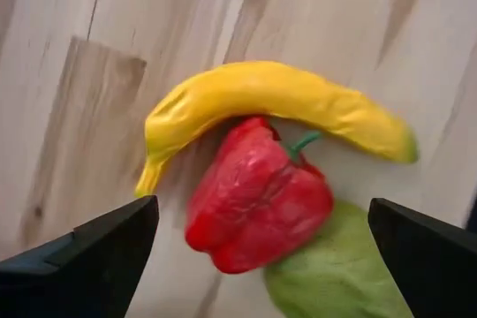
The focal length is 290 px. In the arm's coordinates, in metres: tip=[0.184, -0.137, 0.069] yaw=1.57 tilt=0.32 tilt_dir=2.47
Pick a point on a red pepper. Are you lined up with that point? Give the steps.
Red pepper: at (255, 203)
Spot straight below the gripper: (249, 191)
Gap right in the picture: about 0.004 m
Gap up in the picture: about -0.007 m
Picture right, in the arm's axes = (cos(yaw), sin(yaw)) = (cos(1.57), sin(1.57)) = (0.001, 1.000)
Picture up, in the arm's axes = (-sin(yaw), cos(yaw)) = (-1.000, 0.001)
Move = gap right * picture right + gap up * picture up = 0.004 * (0.001, 1.000) + (-0.007) * (-1.000, 0.001) = (0.007, 0.004) m
Target = tip + move = (0.184, -0.137) + (0.007, 0.004) = (0.191, -0.133) m
Length of the move = sqrt(0.007^2 + 0.004^2) = 0.008 m
Lined up (within 0.02 m)? 0.008 < 0.02, so yes
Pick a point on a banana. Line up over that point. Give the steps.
Banana: at (278, 101)
Spot straight below the gripper: (249, 191)
Gap right in the picture: about 0.021 m
Gap up in the picture: about 0.048 m
Picture right, in the arm's axes = (cos(yaw), sin(yaw)) = (cos(1.57), sin(1.57)) = (0.001, 1.000)
Picture up, in the arm's axes = (-sin(yaw), cos(yaw)) = (-1.000, 0.001)
Move = gap right * picture right + gap up * picture up = 0.021 * (0.001, 1.000) + 0.048 * (-1.000, 0.001) = (-0.048, 0.021) m
Target = tip + move = (0.184, -0.137) + (-0.048, 0.021) = (0.136, -0.116) m
Length of the move = sqrt((-0.048)^2 + 0.021^2) = 0.052 m
Lined up to begin with (within 0.02 m)? 0.052 >= 0.02, so no
